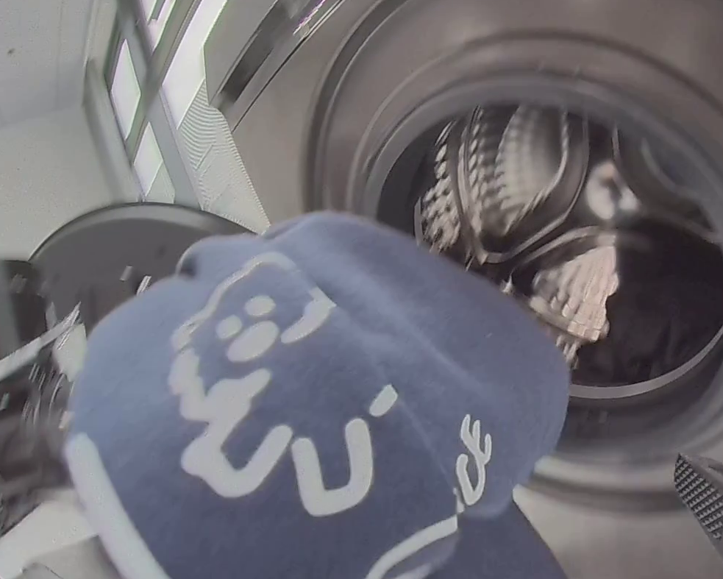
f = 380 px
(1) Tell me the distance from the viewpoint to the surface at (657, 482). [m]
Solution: around 0.236 m
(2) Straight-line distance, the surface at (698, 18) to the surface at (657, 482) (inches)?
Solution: around 13.4 in
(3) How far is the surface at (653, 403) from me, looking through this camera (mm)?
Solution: around 255 mm
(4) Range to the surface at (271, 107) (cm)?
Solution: around 37.0 cm
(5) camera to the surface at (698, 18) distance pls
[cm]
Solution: around 10.2 cm
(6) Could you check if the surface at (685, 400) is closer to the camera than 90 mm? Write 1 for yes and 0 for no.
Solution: 0
